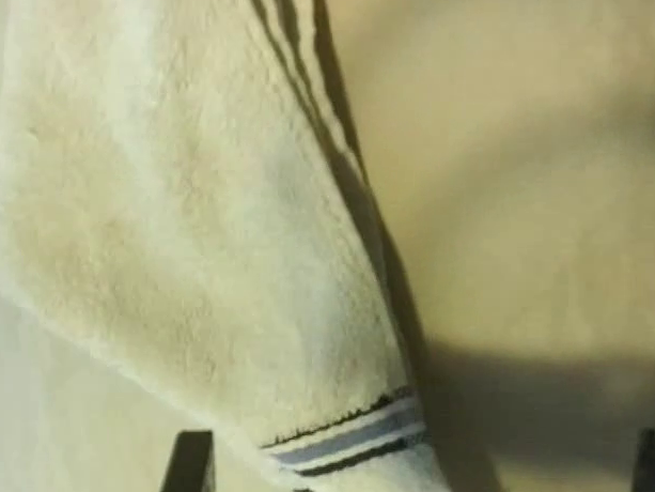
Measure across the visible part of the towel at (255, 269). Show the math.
Real size ~ 12.2 cm
Edges: (48, 329), (378, 234)
Apparent size = sqrt((378 - 48)**2 + (329 - 234)**2) = 343 px
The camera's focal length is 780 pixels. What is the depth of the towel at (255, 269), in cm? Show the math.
Depth = focal length * real size / apparent size = 780 * 12.2 / 343 = 27.7 cm
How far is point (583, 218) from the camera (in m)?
0.230
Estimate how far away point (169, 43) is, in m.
0.239
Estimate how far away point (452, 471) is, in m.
0.273
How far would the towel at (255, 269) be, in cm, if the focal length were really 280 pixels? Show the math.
Depth = focal length * real size / apparent size = 280 * 12.2 / 343 = 10.0 cm
